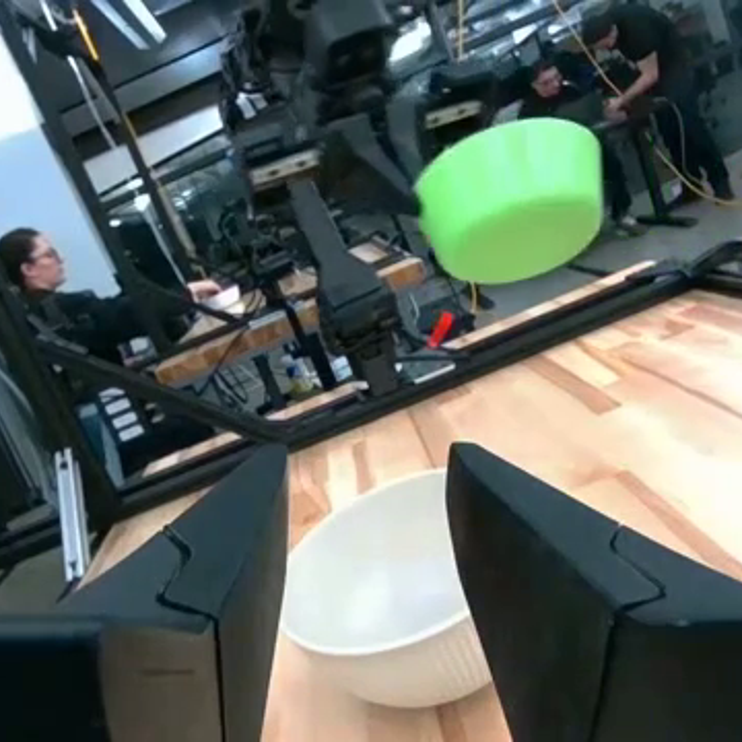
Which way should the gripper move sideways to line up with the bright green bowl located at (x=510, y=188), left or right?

right

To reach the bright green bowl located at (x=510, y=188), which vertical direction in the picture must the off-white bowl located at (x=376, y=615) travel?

up

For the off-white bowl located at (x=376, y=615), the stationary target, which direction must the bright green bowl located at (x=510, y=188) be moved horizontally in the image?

left

